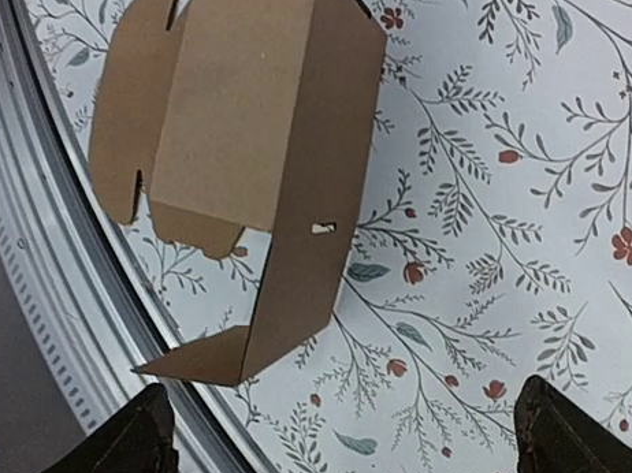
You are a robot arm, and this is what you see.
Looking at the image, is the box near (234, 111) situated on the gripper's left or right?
Left
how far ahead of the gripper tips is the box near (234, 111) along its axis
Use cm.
10.2 cm
